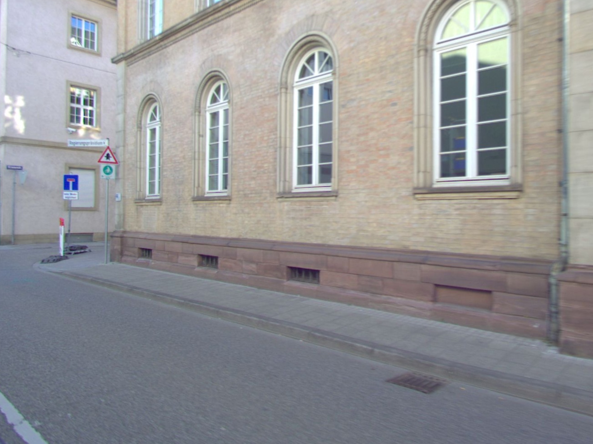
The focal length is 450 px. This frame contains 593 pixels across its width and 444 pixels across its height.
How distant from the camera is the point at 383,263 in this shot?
22.3 ft

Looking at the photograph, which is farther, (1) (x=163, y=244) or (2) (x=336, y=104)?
(1) (x=163, y=244)

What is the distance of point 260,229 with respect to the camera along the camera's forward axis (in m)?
9.02

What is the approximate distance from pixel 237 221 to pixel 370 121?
3.85m

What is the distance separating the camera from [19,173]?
22.4 metres

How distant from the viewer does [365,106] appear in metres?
7.07

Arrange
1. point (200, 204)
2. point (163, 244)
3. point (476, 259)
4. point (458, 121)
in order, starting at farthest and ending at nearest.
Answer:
point (163, 244) > point (200, 204) > point (458, 121) > point (476, 259)

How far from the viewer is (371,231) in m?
7.05

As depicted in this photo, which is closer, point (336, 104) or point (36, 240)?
point (336, 104)

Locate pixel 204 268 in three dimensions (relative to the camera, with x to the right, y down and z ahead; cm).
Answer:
(-201, 98, 1023)

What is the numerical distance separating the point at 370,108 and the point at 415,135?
986 millimetres

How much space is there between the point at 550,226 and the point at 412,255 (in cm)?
189

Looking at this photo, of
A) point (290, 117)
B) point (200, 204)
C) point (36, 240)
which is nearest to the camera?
point (290, 117)

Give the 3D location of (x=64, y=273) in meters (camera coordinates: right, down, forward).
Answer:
(-5.93, 1.27, 12.27)

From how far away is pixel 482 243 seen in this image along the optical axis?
18.8 feet

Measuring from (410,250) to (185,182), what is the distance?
21.2 ft

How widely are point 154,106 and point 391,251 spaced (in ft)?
29.3

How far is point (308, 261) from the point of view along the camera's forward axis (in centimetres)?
788

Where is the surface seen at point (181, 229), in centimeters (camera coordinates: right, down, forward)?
(-275, 17, 1124)

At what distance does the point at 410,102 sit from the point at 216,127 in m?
5.94

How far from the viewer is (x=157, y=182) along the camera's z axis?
498 inches

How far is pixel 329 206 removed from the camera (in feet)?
25.2

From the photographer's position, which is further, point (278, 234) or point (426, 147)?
point (278, 234)
